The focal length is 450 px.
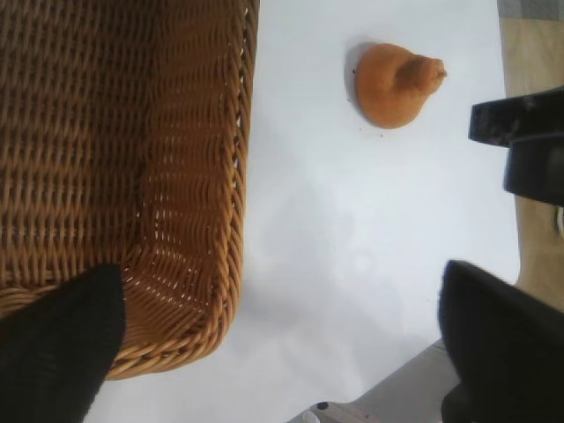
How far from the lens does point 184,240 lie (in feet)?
0.879

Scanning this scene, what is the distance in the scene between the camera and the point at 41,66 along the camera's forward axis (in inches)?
10.02

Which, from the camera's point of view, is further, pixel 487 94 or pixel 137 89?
pixel 487 94

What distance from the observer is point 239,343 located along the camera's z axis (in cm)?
36.5

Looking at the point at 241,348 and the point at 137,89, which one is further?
the point at 241,348

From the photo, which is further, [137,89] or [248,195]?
[248,195]

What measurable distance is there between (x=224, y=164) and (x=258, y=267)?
152 millimetres

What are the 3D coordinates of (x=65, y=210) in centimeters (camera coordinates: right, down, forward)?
(-12.8, 0.6, 26.3)

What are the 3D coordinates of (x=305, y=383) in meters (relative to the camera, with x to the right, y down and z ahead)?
(0.018, 0.172, 0.423)

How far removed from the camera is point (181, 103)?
27.5cm

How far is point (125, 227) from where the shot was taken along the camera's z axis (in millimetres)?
286

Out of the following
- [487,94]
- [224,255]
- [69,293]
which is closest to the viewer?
[69,293]

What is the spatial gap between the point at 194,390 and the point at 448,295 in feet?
0.908

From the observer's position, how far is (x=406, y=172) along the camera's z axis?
49.2 cm

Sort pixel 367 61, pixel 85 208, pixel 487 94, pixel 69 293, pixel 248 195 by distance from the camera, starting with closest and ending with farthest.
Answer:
pixel 69 293, pixel 85 208, pixel 248 195, pixel 367 61, pixel 487 94

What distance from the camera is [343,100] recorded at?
1.370 ft

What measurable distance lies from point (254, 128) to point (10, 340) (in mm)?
293

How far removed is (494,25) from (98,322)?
2.020ft

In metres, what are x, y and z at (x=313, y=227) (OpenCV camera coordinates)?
(0.024, 0.025, 0.410)

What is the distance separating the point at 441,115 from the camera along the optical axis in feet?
1.720

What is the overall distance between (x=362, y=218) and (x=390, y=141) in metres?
0.087

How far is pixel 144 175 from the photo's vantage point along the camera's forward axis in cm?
29.0

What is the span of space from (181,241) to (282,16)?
0.676 ft
